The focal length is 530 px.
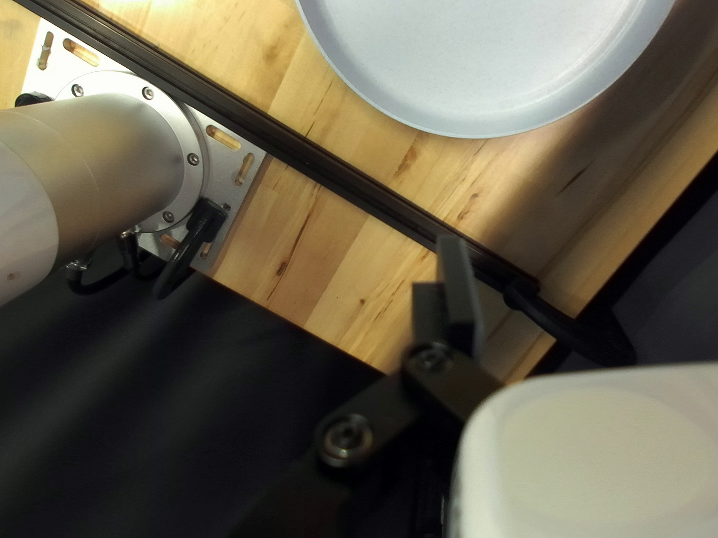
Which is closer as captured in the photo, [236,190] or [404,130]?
[404,130]

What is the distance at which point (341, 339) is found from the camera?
47.5 centimetres

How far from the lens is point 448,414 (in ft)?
0.30

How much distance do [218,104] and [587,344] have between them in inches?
12.49

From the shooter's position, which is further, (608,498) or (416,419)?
(416,419)

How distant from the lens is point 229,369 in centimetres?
47.4

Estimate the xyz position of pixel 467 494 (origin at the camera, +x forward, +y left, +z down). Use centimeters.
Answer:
(6.7, -1.4, 2.9)

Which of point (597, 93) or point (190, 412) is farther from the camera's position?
point (190, 412)

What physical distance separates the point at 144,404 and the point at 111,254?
0.420 feet

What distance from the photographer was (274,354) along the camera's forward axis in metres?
0.49

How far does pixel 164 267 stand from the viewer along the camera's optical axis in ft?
1.48

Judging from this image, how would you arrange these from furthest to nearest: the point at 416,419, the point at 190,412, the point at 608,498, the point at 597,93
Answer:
the point at 190,412
the point at 597,93
the point at 416,419
the point at 608,498

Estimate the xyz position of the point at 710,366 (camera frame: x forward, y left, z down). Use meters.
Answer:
(0.075, -0.052, 0.014)

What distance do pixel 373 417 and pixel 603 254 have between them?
1.187 ft

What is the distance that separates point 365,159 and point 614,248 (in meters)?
0.21

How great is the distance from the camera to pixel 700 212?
38.1 cm

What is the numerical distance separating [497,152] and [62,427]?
0.38m

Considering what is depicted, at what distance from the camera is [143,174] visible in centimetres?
36.9

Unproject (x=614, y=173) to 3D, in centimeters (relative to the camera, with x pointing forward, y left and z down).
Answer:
(37.7, -18.9, -7.1)

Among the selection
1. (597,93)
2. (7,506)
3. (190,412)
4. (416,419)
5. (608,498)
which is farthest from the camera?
(190,412)

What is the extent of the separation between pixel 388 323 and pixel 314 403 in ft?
0.31

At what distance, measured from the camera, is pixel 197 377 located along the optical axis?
18.31 inches

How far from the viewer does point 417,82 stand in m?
0.37
